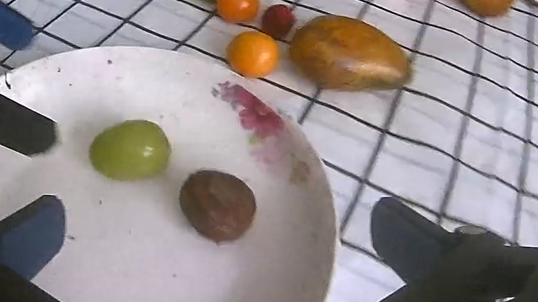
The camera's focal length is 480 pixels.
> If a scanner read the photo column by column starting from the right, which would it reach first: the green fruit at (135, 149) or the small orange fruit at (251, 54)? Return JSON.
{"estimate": "the small orange fruit"}
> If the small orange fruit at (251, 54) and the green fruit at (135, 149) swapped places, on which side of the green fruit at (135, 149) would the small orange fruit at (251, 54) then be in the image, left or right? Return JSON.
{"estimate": "left"}
